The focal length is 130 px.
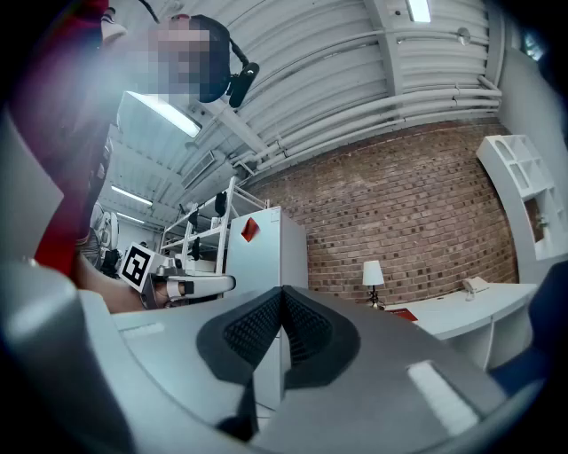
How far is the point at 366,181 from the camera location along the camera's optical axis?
1255 mm

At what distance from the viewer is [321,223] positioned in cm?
140.1

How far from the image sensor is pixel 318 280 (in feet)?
4.055

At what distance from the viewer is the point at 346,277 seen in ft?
3.619

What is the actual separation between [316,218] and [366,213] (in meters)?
0.517

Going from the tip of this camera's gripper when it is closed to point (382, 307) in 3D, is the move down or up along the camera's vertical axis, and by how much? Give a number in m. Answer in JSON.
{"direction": "down", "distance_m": 0.574}

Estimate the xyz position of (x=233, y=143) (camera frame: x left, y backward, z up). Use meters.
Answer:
(0.808, -1.881, 1.282)

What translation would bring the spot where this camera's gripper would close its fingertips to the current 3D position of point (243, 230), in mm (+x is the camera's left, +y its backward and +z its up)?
(308, -900, -5)

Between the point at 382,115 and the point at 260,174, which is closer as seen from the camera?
the point at 382,115

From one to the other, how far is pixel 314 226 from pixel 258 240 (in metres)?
0.715

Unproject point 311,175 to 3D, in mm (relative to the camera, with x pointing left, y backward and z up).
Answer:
(-354, -1664, 628)

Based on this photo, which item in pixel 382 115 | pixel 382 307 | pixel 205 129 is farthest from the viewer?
pixel 205 129

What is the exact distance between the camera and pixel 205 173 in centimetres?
211.2

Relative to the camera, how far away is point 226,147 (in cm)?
195.2

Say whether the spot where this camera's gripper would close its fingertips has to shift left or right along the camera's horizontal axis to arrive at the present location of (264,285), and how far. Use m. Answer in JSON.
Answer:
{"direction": "left", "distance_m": 0.119}

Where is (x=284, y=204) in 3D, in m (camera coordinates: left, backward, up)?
(0.002, -1.768, 0.255)

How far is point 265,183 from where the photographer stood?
2123 mm

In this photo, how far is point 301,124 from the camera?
62.80 inches

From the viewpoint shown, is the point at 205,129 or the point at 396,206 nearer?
the point at 396,206

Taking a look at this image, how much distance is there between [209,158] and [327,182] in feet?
5.825

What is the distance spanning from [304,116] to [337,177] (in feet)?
3.103

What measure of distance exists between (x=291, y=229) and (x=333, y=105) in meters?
1.639

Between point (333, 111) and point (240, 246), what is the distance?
1.931 m

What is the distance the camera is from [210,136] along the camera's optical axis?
5.636ft

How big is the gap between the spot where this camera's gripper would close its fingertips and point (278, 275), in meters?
0.732

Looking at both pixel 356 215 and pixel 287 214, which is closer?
pixel 356 215

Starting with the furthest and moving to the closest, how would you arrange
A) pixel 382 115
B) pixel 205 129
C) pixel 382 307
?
pixel 205 129 > pixel 382 115 > pixel 382 307
